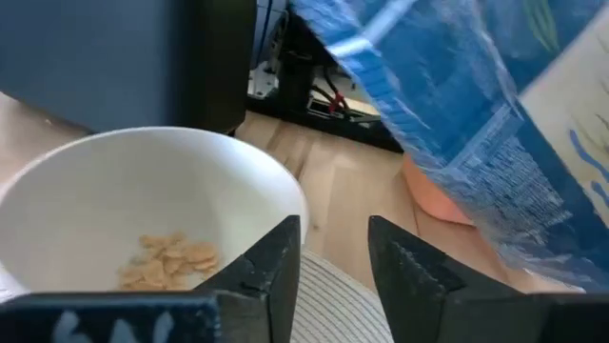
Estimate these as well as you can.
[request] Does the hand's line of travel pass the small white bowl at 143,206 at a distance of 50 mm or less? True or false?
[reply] False
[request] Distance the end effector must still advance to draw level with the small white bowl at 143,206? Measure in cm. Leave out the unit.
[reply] 6.3
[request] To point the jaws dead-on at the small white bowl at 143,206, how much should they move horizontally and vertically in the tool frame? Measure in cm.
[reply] 10.5 to the left; 2.2 down
